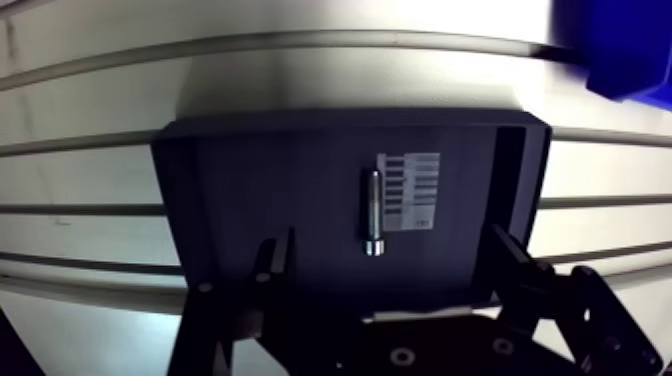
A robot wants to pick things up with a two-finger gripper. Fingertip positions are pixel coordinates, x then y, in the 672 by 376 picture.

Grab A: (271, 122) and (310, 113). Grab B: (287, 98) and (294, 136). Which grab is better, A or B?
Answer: B

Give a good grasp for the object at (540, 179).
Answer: [[353, 91], [354, 138]]

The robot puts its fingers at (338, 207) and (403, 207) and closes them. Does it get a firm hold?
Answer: Yes

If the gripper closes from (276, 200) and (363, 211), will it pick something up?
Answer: No

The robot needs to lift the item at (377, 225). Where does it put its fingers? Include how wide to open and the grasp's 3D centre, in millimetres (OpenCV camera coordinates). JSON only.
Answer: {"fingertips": [[339, 209], [401, 208]], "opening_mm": 36, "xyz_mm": [29, 10, 222]}

